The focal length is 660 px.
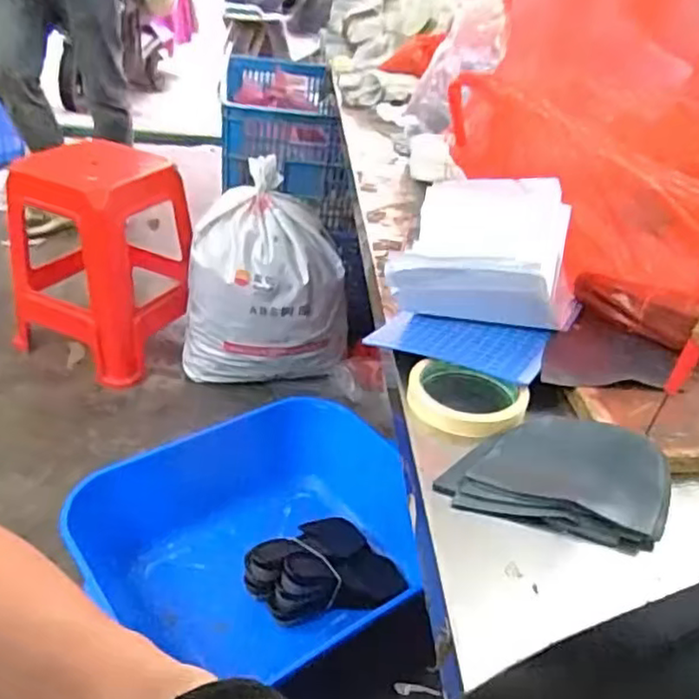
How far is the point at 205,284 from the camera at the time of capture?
155.3 centimetres

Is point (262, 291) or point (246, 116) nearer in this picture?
point (262, 291)

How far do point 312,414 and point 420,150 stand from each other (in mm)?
645

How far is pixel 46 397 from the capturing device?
1.636 metres

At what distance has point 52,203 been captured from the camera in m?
1.524

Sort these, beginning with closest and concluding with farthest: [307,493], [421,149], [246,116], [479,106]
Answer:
[479,106], [421,149], [307,493], [246,116]

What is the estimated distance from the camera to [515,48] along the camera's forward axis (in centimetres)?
100.9

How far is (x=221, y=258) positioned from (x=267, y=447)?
45.1cm

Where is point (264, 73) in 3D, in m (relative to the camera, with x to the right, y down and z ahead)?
(-0.287, -0.893, 2.240)

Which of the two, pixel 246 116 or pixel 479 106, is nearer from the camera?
pixel 479 106

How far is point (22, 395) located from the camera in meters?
1.659

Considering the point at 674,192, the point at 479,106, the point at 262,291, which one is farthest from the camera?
the point at 262,291

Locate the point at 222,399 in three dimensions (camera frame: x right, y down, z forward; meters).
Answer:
(-0.334, 0.134, 1.694)

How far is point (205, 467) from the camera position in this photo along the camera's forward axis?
54.80 inches

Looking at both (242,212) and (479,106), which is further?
(242,212)

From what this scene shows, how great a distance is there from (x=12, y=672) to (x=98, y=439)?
130.1 centimetres

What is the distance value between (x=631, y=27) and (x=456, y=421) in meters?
0.842

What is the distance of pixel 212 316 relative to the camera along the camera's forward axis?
5.121 feet

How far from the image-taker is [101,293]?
5.153 ft

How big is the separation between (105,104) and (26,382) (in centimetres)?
109.6

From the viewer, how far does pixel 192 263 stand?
1.570 metres

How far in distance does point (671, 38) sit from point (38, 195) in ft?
4.272

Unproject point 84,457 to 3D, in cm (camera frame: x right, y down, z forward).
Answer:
(-59.6, 24.5, 145.0)
